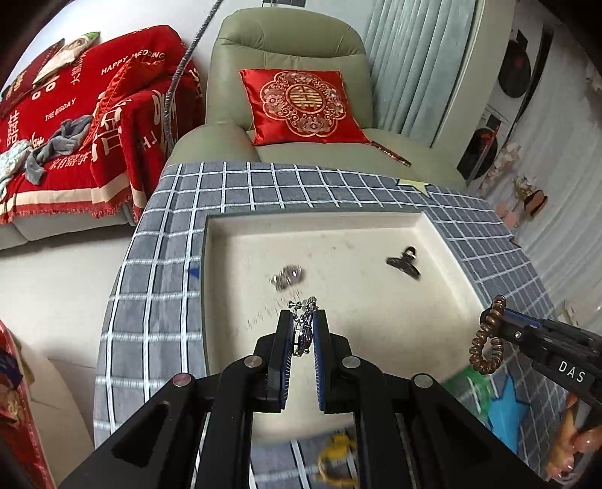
Tell me the distance from the camera to point [295, 334]. A rough figure will do. Tell me briefly.
Close to 12 cm.
What's the z-distance of the shallow cream-lined tray at [440, 243] from the camera? A rough figure will do. Tell me briefly.
28 cm or so.
If I'm looking through this camera, how far away is point [343, 82]? A rough figure will do. Tell me briefly.
That's 78 cm.
How far does the camera sit from the red cushion at [301, 105]? A rough figure will do. Tell me briefly.
67 cm from the camera.
